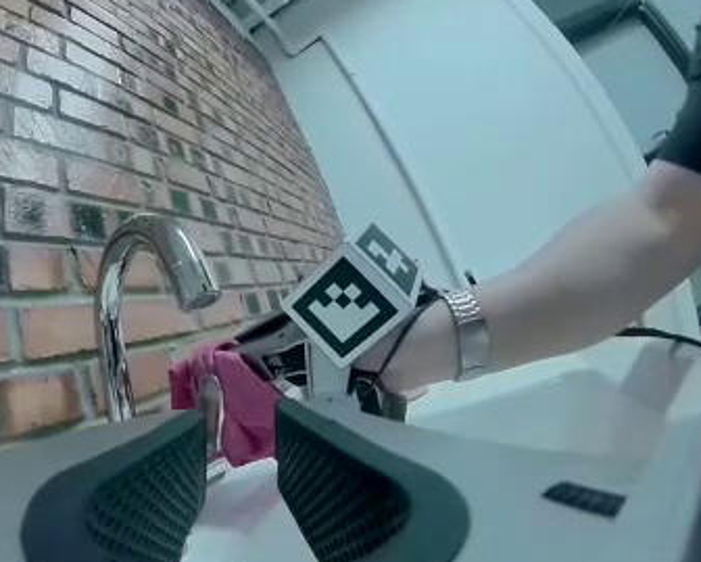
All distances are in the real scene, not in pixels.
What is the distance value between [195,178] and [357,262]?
0.445 metres

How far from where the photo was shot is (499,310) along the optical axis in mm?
240

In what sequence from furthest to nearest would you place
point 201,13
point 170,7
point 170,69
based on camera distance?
1. point 201,13
2. point 170,7
3. point 170,69

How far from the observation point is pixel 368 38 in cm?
151.7

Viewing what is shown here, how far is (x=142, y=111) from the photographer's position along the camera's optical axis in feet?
1.336

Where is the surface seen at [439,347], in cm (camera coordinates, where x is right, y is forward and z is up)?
(6.7, 24.5, -4.9)

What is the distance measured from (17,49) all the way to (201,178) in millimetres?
377

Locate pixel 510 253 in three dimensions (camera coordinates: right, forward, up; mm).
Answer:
(708, 1426, 109)

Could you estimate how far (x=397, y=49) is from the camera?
1.489 metres

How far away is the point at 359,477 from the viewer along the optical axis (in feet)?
0.254

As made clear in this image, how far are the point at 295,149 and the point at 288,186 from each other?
0.399 metres

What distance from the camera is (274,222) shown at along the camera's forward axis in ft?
2.581

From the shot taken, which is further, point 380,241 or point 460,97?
point 460,97

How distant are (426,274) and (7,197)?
4.892ft

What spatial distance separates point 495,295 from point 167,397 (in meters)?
0.341

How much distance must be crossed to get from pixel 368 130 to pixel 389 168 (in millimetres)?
231

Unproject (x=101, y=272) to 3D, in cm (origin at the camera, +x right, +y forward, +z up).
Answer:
(-17.7, 17.9, 0.3)

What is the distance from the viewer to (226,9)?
131.3cm

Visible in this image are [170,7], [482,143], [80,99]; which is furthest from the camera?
[482,143]

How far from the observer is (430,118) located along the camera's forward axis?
147.7 centimetres

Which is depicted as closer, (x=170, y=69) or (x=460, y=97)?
(x=170, y=69)

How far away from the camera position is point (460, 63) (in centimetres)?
142.3

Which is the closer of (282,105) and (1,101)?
(1,101)
